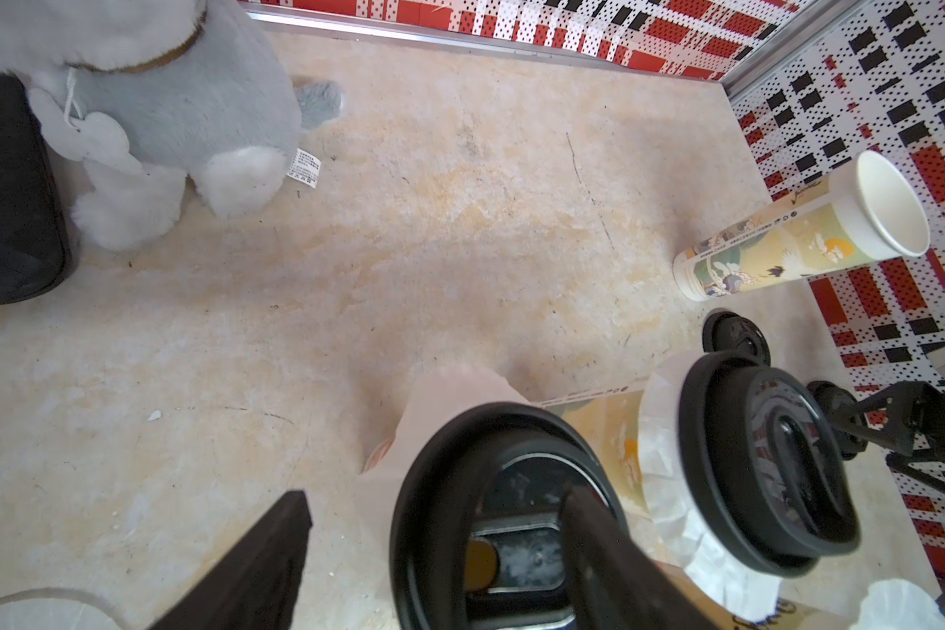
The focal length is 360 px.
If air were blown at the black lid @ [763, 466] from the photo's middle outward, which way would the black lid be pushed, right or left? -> right
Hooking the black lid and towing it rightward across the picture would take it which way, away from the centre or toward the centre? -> away from the centre
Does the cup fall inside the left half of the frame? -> no
